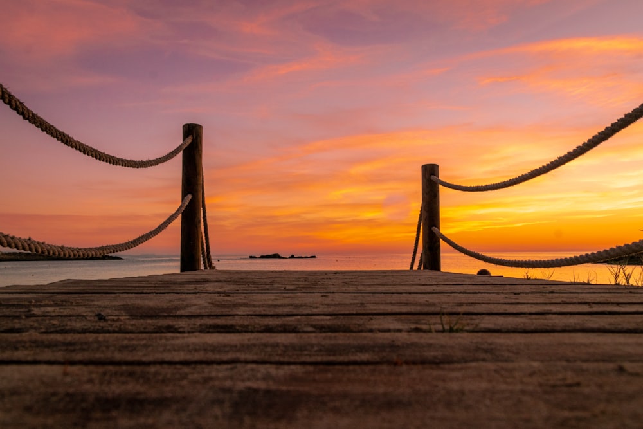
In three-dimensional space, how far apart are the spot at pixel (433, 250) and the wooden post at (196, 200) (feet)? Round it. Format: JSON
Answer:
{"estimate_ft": 6}
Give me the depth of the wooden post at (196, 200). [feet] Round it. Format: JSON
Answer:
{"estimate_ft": 12}
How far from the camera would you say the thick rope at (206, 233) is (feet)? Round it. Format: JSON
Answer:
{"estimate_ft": 13}
